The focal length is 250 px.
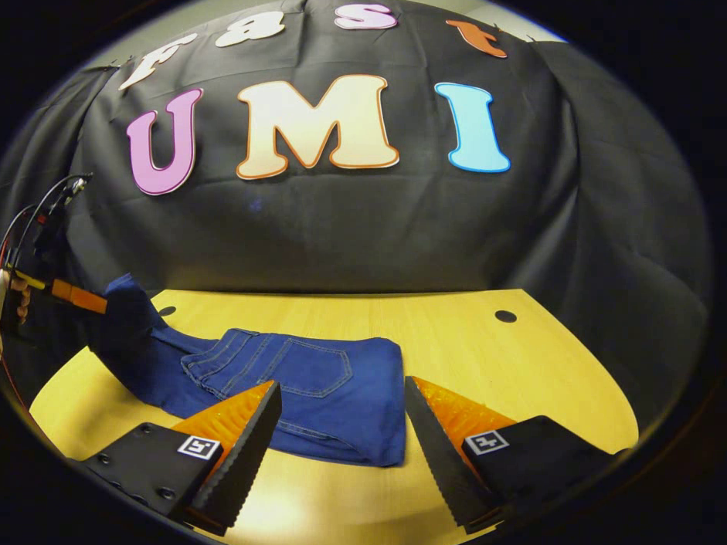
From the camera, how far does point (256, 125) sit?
44.3 centimetres

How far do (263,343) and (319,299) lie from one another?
0.250 meters

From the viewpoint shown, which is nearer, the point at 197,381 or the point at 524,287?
the point at 197,381

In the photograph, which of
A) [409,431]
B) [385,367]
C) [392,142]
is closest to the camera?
[409,431]

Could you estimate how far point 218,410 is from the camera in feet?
0.291

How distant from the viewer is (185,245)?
1.858ft

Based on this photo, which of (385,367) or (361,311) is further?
(361,311)

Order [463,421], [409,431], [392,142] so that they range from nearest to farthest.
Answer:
[463,421] < [409,431] < [392,142]

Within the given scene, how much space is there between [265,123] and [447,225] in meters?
0.515

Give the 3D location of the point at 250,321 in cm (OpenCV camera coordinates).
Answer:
(-26.0, 12.9, 52.0)

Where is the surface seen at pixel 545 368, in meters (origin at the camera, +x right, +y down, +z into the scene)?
(0.333, 0.192, 0.324)

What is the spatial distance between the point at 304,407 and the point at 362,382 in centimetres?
9.3

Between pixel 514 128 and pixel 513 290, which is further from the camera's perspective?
pixel 513 290

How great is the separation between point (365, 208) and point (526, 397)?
532 mm

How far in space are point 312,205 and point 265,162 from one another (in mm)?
165

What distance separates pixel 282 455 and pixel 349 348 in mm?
230

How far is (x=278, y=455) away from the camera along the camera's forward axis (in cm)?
20.6

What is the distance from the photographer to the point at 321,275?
620mm

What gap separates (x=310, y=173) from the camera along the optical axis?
503mm

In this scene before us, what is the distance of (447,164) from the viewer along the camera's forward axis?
0.499m

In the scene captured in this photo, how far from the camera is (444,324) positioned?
50.4 cm

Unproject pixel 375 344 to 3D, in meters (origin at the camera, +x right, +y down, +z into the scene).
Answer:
(0.021, 0.139, 0.403)

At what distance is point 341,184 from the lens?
517 mm
